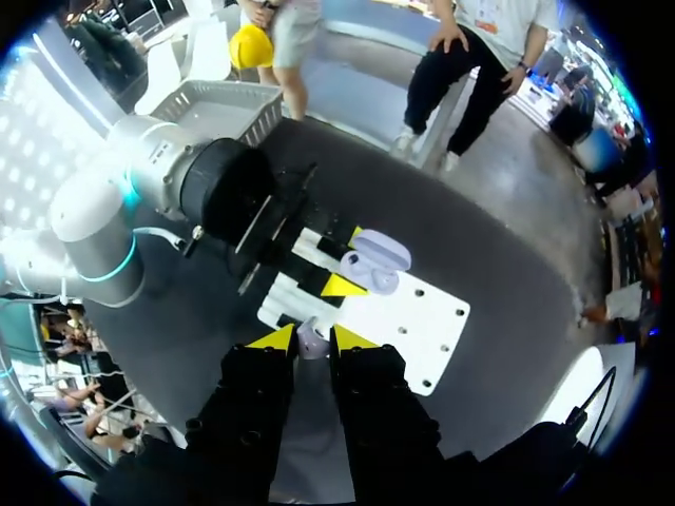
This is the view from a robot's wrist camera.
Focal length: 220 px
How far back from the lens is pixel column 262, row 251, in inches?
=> 7.1 in
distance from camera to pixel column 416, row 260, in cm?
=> 31.7 cm
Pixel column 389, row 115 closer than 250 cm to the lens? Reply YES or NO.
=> YES
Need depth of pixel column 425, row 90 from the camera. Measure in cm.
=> 59.7 cm
